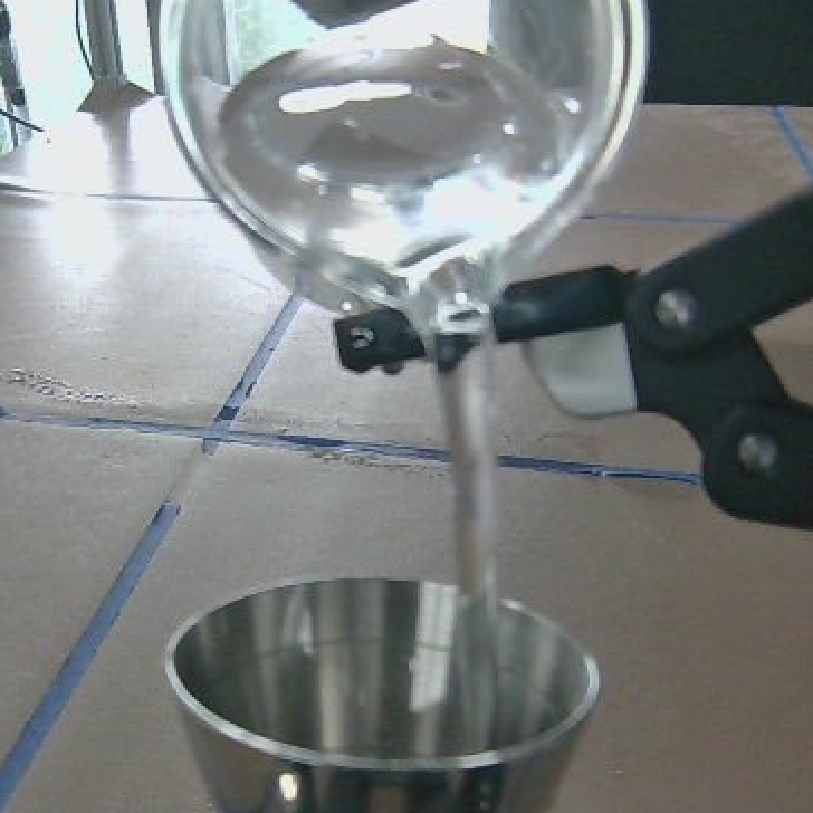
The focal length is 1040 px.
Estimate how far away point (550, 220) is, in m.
0.132
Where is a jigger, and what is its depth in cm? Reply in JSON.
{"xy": [380, 811], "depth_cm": 17.3}
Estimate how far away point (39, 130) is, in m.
1.221
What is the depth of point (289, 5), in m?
0.129
